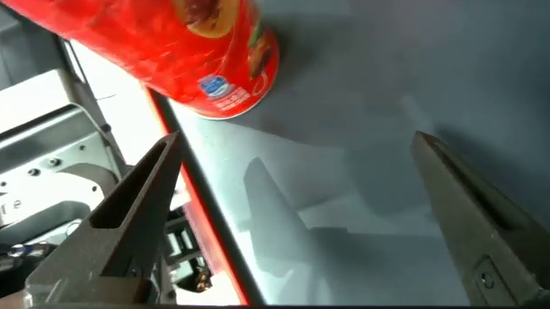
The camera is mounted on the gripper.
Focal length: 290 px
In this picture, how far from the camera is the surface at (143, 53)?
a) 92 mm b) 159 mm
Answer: a
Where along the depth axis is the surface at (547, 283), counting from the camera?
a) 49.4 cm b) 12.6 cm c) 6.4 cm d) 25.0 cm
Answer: c
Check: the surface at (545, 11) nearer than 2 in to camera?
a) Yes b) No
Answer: b
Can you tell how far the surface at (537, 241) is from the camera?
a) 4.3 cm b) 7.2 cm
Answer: b
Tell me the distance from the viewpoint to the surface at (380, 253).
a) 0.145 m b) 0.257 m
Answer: a
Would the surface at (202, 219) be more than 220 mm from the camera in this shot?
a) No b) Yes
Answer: a
